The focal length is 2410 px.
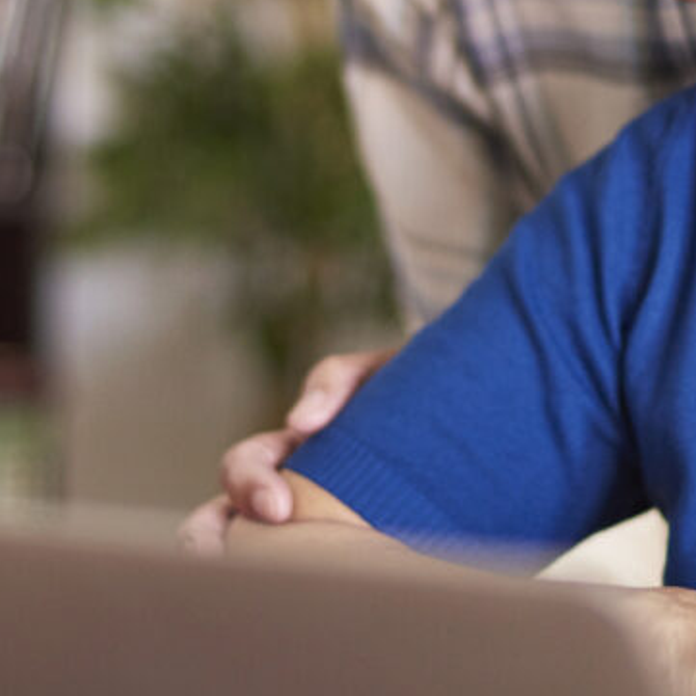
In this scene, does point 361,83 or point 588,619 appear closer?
point 588,619

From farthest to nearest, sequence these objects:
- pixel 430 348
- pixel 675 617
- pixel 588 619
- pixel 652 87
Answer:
pixel 652 87 → pixel 430 348 → pixel 675 617 → pixel 588 619

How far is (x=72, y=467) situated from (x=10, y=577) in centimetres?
368

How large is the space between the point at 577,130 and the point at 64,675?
1153 millimetres

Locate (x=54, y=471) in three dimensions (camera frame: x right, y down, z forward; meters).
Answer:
(-0.44, 0.19, 3.69)

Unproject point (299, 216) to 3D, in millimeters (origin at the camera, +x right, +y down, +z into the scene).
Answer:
(-79, -215, 3952)

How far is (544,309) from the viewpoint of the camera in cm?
142

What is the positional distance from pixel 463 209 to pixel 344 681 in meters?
1.30

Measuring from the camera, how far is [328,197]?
385 cm

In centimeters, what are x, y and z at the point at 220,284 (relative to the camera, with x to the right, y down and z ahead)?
(-23, -11, 431)

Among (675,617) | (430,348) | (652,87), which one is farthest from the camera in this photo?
(652,87)

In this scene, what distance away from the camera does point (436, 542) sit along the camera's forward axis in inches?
54.2

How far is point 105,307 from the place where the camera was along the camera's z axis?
4.29 metres

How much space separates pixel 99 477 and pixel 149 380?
0.19 metres

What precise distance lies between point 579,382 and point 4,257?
237cm

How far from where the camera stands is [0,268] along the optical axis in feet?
12.1

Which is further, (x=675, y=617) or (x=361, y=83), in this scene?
(x=361, y=83)

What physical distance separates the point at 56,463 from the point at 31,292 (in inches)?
10.3

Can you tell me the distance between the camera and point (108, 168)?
4.00 meters

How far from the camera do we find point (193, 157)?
3.96 meters

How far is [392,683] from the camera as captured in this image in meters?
0.63

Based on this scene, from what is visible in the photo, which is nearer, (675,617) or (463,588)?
(463,588)

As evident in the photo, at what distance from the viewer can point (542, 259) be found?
4.71 feet
